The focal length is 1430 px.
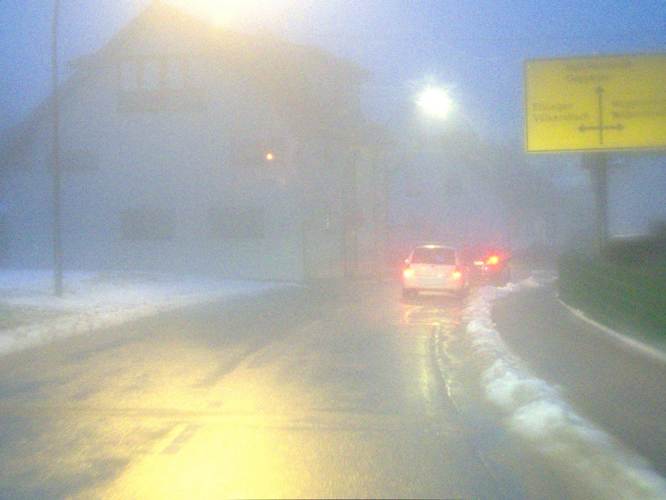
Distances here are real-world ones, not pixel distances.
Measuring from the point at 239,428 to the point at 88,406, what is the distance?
1803mm

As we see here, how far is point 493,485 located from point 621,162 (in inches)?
670

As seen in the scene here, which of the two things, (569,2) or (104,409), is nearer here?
(104,409)

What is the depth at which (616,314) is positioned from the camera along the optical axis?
25.0m

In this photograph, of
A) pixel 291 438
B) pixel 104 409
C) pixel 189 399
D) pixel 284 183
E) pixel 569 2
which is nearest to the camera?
pixel 291 438

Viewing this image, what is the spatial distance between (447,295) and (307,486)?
1092 inches

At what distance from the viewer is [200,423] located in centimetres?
1135

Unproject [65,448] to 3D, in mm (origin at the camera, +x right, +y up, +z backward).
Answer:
(-1852, -1363, -9893)

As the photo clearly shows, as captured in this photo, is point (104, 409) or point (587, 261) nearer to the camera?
point (104, 409)

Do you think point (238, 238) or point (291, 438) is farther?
point (238, 238)

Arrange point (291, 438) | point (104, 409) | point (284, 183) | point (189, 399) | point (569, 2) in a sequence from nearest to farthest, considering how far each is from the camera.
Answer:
point (291, 438) → point (104, 409) → point (189, 399) → point (569, 2) → point (284, 183)

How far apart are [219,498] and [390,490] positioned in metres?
1.02

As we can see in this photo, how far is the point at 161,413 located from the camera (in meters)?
11.7

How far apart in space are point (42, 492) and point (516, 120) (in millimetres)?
18026

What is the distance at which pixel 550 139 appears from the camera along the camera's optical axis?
2521cm

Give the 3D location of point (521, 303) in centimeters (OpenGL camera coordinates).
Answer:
(336, -95, -2533)

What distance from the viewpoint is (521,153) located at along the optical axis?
25.3m

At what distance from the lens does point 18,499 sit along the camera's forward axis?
8025 mm

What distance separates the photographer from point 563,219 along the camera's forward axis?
993 inches

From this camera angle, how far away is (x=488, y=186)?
2543 cm

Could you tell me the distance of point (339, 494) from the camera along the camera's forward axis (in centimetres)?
841

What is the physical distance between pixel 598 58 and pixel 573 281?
390cm

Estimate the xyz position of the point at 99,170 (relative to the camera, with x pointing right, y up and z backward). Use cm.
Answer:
(-859, 291, -5255)
